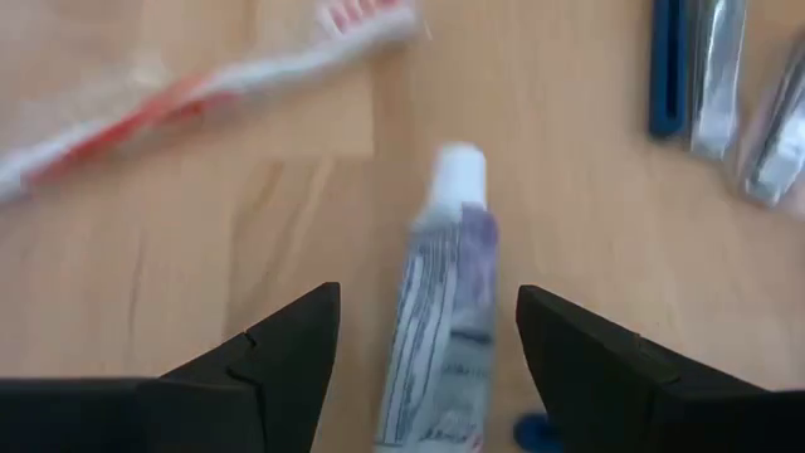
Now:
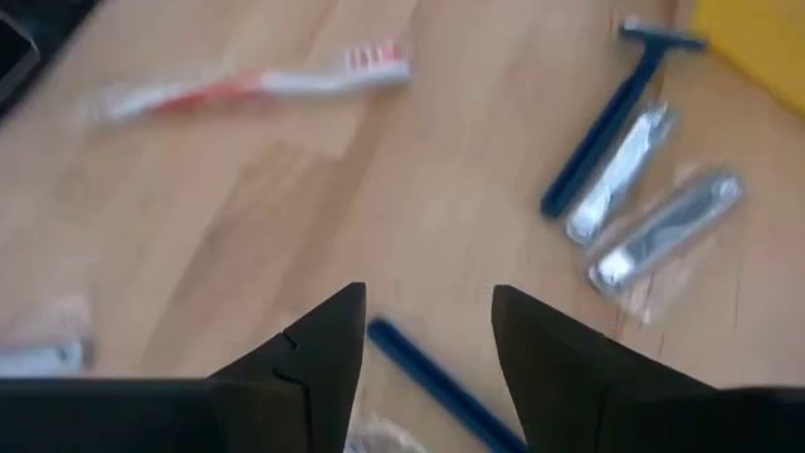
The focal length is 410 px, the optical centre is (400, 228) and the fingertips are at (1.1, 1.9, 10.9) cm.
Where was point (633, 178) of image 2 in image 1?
[741, 63]
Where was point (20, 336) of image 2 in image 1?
out of view
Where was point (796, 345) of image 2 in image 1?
out of view
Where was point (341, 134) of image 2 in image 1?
[357, 121]
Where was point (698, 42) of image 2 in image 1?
out of view
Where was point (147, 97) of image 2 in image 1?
[31, 158]
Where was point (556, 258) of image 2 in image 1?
[694, 183]
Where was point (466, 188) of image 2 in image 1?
[551, 138]
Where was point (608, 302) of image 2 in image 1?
[777, 214]
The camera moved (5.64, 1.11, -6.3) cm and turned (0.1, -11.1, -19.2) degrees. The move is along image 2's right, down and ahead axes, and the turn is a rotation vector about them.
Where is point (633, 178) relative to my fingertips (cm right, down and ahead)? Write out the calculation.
In image 1: (741, 63)
Lens distortion: small
Without the rotation = (741, 63) rotated by (-0.1, 11.1, 19.2) degrees = (951, 190)
Parallax in x = 951 - 633 = 318 px
Pixels from centre = 951 - 400 = 551 px
Depth = (focal length · move right - pixels from centre · move ahead) / parallax = (410 · 5.64 - 551 · (-6.3)) / 318 = (2312.4 - (-3471.3)) / 318 = 5783.7 / 318 = 18.2 cm
Right of the camera ≈ 10.5 cm
Down from the camera ≈ -2.3 cm
From the fingertips = (right, down, depth) - fingertips = (10.5, -2.3, 18.2) - (1.1, 1.9, 10.9) = (9.4, -4.2, 7.3) cm
If I closed now, would that point be between the fingertips? no
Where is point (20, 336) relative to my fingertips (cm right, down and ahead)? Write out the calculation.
In image 1: out of view, so can't triangulate
Depth ≈ 18.1 cm
Right of the camera ≈ -17.0 cm
Down from the camera ≈ 4.8 cm
From the fingertips = (right, down, depth) - fingertips = (-17.0, 4.8, 18.1) - (1.1, 1.9, 10.9) = (-18.1, 2.9, 7.2) cm
If I closed now, would that point be between the fingertips? no
